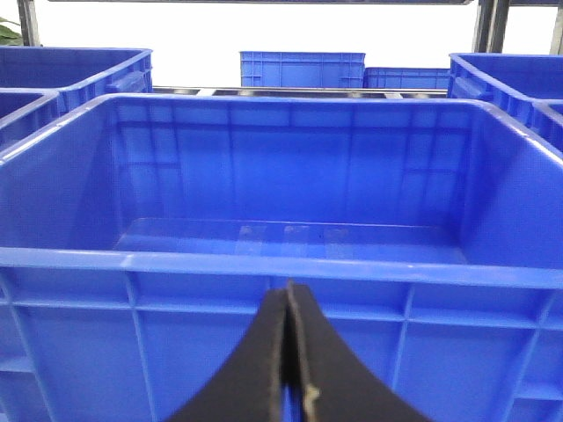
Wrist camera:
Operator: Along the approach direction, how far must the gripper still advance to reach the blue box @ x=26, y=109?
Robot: Approx. 34.5 centimeters.
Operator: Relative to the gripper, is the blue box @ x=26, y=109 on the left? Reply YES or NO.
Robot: YES
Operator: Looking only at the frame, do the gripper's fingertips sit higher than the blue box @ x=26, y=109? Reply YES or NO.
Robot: NO.
